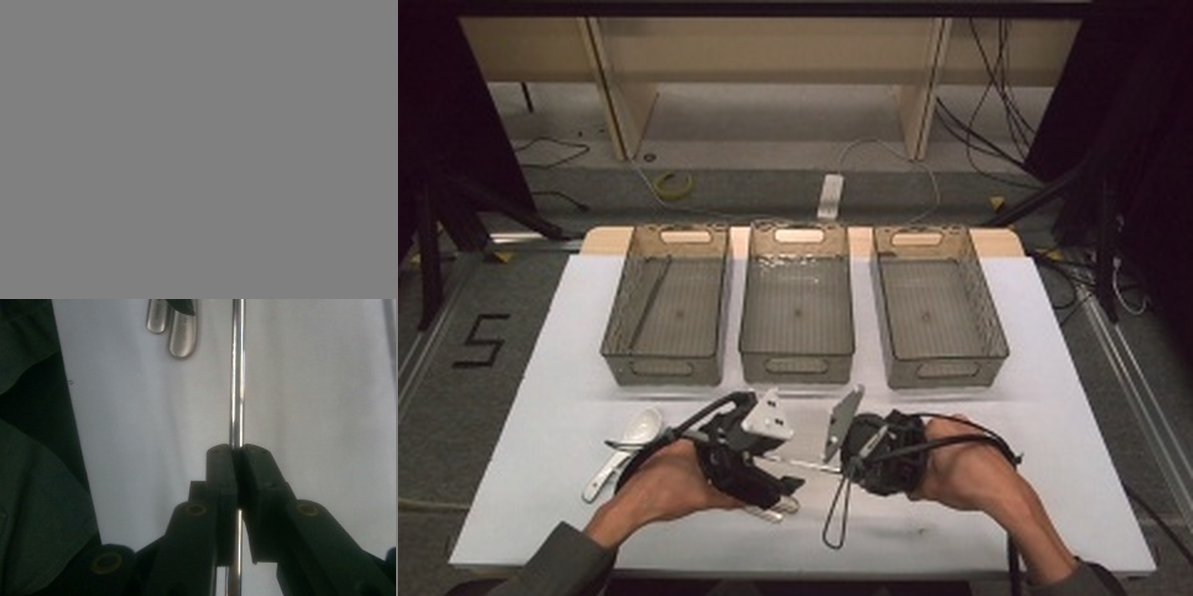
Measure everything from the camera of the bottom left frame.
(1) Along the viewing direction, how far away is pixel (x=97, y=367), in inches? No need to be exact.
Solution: About 7 inches.
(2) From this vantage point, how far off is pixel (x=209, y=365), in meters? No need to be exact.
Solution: Its depth is about 0.18 meters.
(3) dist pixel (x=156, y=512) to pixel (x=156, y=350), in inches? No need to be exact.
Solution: 4 inches or so.
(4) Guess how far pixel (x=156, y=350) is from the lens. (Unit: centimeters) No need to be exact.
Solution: Roughly 18 centimeters from the viewpoint.
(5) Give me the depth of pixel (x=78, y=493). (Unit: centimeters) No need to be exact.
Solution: It's 23 centimeters away.
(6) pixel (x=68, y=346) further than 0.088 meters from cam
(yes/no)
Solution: yes
